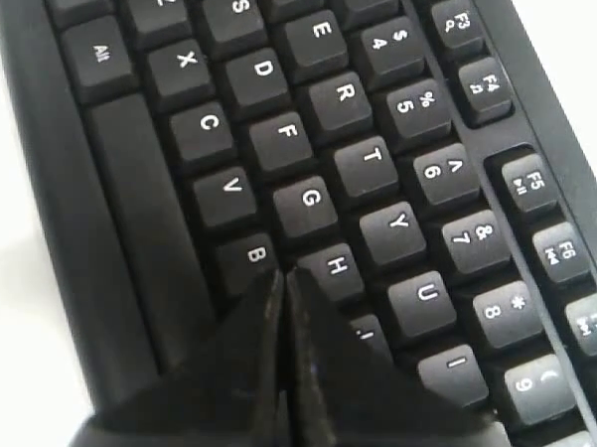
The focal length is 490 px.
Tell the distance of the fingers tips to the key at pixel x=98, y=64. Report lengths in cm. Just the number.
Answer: 8.7
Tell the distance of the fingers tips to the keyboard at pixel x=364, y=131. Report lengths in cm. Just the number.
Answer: 5.7
